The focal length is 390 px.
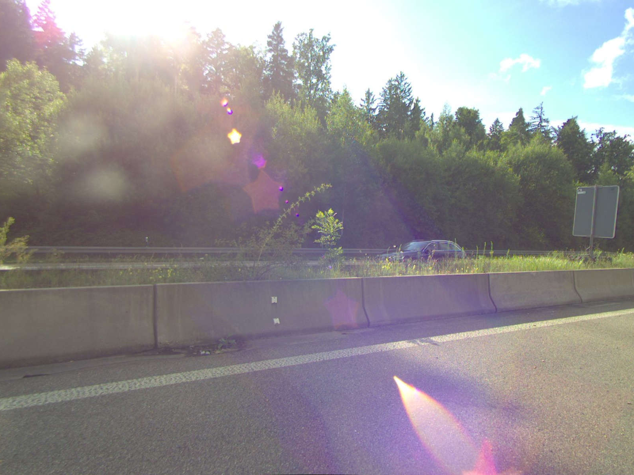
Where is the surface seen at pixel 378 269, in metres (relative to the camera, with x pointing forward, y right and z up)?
(7.80, 1.23, -0.62)

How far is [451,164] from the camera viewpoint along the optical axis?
133ft

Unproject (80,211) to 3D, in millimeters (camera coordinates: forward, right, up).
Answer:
(24346, -14813, 1592)

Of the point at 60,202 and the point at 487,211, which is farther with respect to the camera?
the point at 487,211

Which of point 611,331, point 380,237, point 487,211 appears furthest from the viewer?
point 487,211

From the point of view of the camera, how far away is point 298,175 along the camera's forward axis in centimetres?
2884

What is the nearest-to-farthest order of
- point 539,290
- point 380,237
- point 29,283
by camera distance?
point 29,283 < point 539,290 < point 380,237

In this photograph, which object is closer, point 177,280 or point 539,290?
point 177,280

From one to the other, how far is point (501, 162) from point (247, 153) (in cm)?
2827

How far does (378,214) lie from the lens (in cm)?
3377

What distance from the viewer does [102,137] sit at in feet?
72.2

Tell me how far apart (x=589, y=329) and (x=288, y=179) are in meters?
23.4

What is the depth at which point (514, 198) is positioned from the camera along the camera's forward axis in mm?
42575

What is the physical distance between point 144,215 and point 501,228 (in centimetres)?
3526

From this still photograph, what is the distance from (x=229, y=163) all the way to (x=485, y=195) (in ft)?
93.1

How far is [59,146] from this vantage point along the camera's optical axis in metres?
22.1

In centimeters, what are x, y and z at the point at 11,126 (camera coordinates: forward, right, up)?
(2207, -1733, 608)

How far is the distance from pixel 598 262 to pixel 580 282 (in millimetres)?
2086

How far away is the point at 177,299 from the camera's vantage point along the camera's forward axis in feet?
18.1

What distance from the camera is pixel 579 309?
8.56 metres

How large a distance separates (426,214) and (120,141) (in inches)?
990

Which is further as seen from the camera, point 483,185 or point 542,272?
point 483,185

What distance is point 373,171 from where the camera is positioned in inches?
1271
